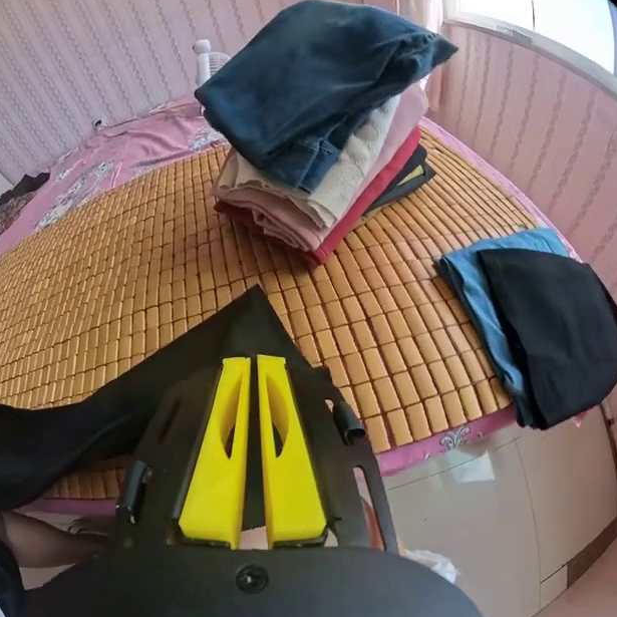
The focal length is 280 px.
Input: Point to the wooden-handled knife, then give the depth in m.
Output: no wooden-handled knife visible
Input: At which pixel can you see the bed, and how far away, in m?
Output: column 101, row 287, 0.476 metres
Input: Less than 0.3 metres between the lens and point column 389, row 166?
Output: no
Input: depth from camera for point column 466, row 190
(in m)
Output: 0.573
